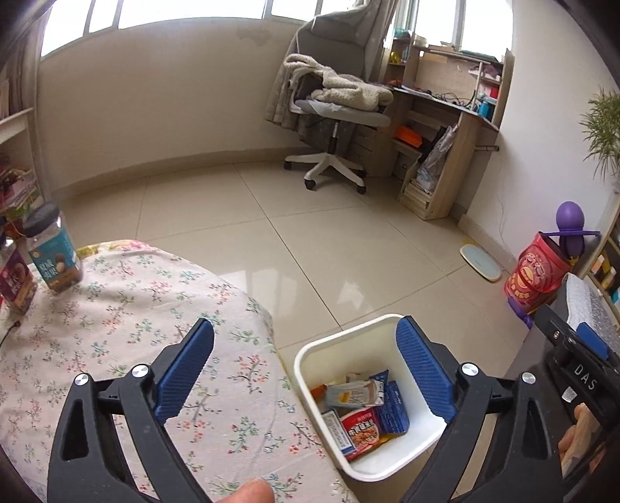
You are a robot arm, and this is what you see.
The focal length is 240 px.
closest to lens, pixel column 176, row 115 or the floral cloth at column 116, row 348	The floral cloth at column 116, row 348
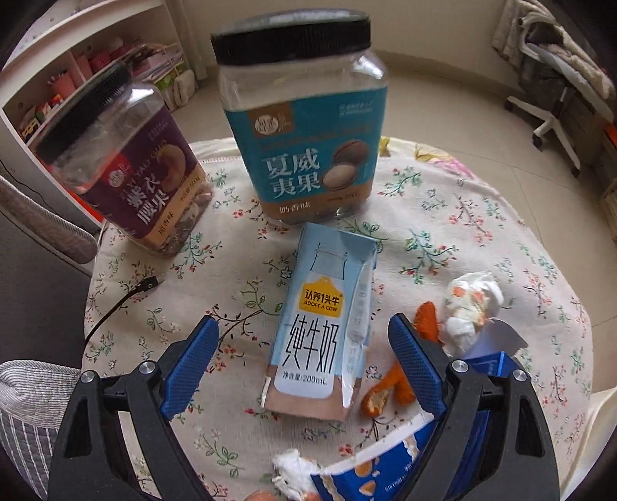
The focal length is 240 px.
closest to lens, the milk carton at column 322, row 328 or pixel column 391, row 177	The milk carton at column 322, row 328
